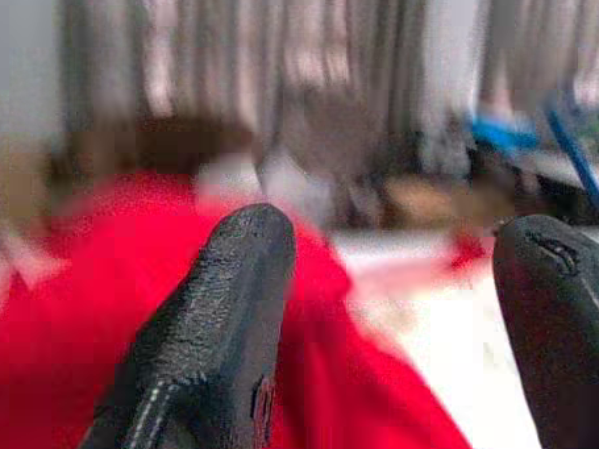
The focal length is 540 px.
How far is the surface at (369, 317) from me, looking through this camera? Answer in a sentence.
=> From the lens, the surface at (369, 317) is about 36.7 cm away.
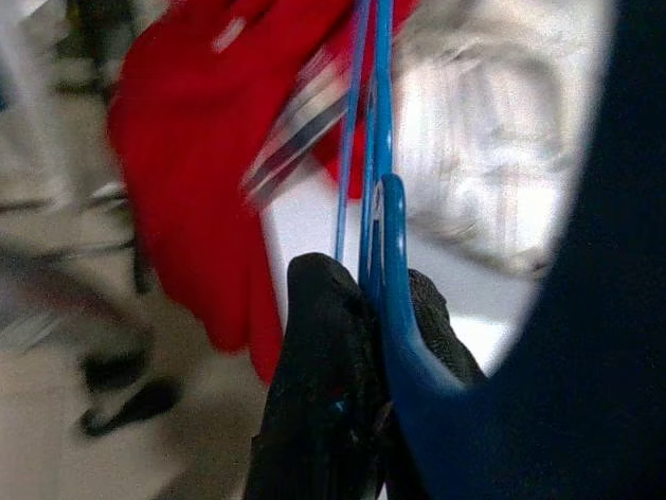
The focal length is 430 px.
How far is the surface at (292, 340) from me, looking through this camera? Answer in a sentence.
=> From the lens, the surface at (292, 340) is about 6.8 cm away.
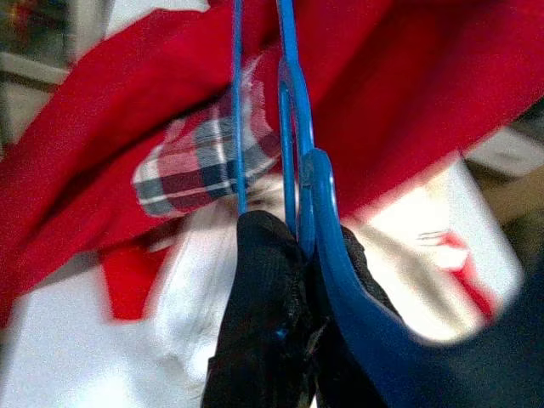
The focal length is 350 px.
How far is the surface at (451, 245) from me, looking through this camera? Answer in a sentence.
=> From the lens, the surface at (451, 245) is about 43.6 cm away.
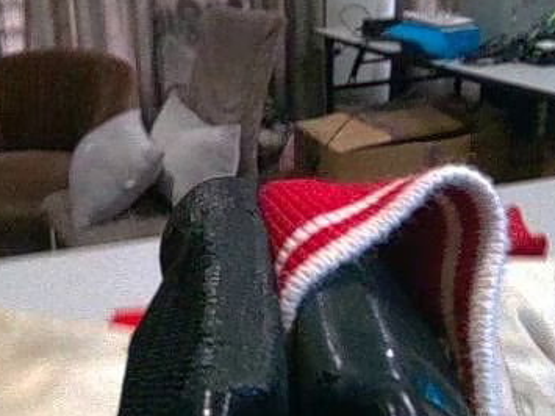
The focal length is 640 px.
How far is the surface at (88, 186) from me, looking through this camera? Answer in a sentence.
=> From the lens, the surface at (88, 186) is about 121.8 cm away.
